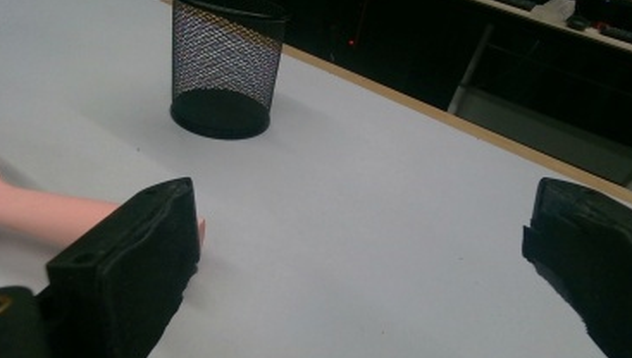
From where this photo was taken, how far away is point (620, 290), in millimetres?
64 mm

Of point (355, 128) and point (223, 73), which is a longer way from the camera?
point (355, 128)

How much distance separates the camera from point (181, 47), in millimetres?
267 mm

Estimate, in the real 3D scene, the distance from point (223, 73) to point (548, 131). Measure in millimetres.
1643 mm

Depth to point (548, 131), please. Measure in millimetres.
1527 mm

